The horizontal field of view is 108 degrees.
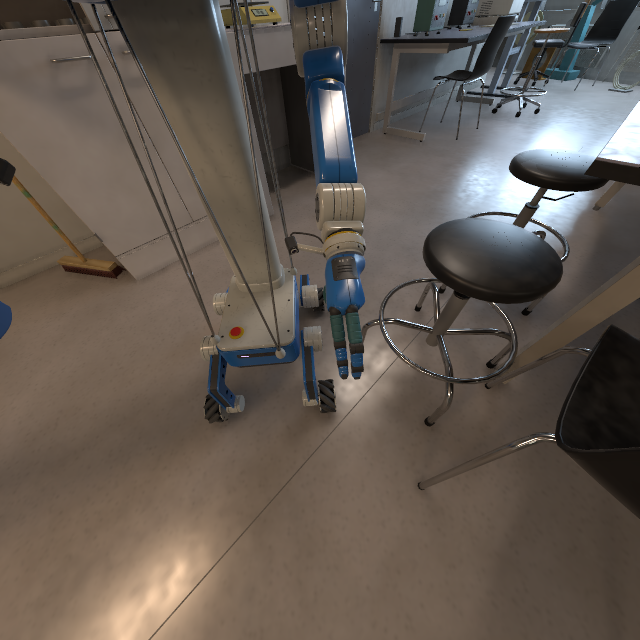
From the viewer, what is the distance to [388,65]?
257.0 cm

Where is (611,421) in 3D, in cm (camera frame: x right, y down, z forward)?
(52.7, 18.3, 41.6)

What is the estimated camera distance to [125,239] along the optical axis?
125.6cm

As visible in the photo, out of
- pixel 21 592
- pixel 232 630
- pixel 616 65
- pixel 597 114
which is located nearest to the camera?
pixel 232 630

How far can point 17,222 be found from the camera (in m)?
1.35

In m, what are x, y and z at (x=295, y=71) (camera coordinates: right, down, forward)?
(-0.185, -1.873, 1.735)

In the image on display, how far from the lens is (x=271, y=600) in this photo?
1.996ft

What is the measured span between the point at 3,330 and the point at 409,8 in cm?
406.0

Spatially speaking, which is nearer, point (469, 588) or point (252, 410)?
point (469, 588)

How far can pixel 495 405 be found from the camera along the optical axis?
2.863 ft

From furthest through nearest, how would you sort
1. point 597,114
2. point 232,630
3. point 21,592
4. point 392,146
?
point 597,114
point 392,146
point 21,592
point 232,630

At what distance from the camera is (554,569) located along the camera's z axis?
2.020 feet

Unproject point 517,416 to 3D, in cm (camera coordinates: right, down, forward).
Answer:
(72.5, 35.4, 84.6)

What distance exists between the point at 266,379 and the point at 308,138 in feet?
6.92

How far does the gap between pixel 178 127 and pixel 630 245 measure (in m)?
2.33

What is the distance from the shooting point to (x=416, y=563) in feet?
2.08

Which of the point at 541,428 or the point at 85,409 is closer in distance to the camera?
the point at 541,428

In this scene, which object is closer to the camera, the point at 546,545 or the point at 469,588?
the point at 469,588

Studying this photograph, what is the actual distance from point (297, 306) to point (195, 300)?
29.52 inches

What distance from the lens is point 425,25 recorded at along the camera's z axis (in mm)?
2194

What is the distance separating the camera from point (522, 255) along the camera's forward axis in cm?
52.7

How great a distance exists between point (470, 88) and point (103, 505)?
6564 mm

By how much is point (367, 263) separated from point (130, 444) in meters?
1.39
